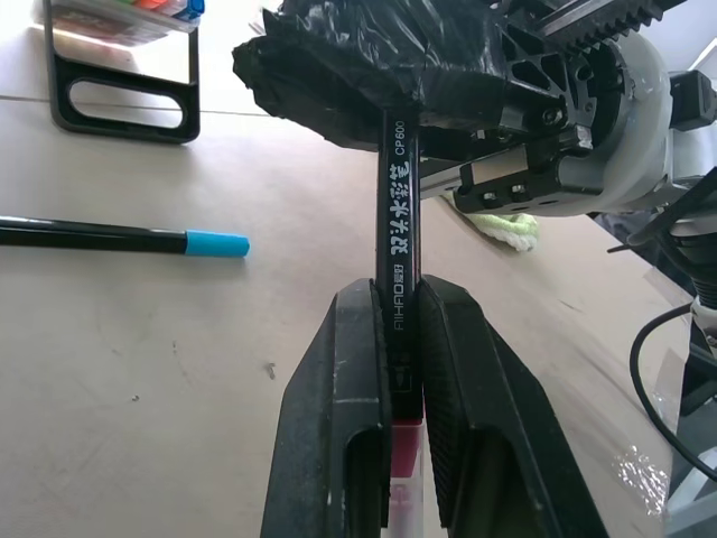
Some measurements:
<question>Find the distance between the blue pen at (123,237) and the camera. A rough figure will do.</question>
<answer>About 198 mm from the camera.</answer>
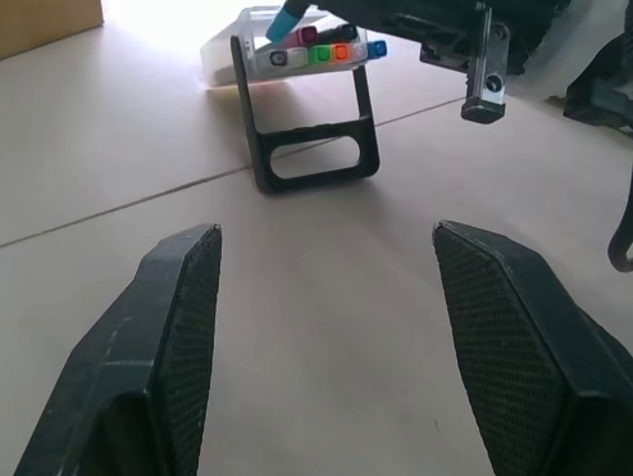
<question>Find the distance between the pen holder at (317,134) and the camera. A rough figure will do.</question>
<answer>About 307 mm from the camera.</answer>
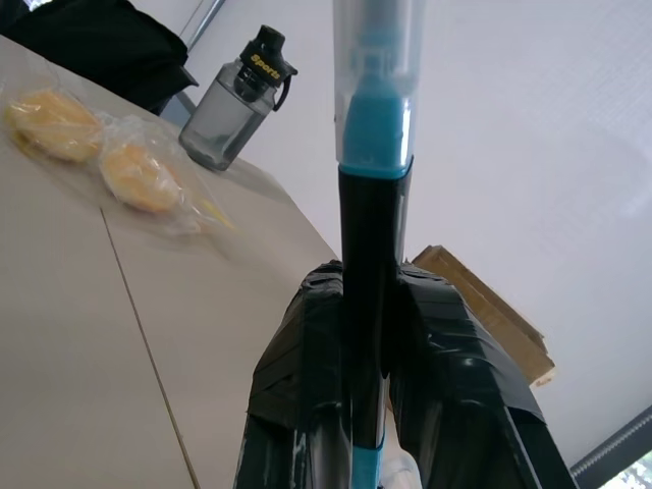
<question>Find the distance between the light-blue pen at (374,131) and the camera. A rough figure will do.</question>
<answer>About 63 mm from the camera.</answer>
